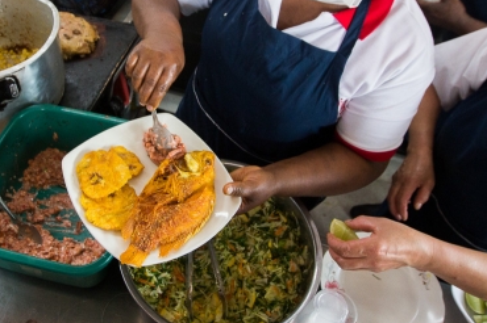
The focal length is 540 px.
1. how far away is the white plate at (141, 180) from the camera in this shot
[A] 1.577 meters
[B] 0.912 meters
B
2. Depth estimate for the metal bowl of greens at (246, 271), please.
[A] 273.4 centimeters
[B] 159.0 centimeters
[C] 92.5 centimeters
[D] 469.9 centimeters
C
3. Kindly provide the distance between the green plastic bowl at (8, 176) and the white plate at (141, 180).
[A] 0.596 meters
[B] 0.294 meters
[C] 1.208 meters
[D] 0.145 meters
B
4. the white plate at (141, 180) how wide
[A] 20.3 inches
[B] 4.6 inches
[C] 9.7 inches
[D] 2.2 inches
C
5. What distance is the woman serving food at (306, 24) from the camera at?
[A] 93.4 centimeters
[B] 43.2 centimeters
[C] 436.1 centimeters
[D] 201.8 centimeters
A
